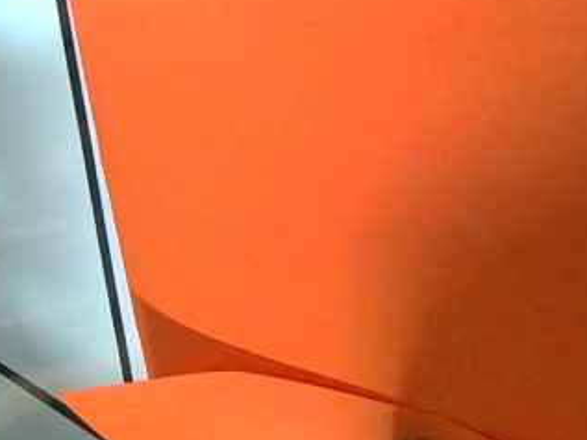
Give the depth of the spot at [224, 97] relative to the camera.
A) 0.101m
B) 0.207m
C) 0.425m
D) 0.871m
A)

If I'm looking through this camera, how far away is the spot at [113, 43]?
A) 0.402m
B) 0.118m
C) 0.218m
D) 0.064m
B)

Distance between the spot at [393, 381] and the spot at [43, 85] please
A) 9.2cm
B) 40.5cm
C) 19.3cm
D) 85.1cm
A)

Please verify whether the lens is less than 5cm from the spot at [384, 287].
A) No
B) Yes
A)

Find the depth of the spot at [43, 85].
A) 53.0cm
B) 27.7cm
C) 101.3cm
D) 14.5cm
D)

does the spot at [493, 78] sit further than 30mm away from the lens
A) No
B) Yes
B)

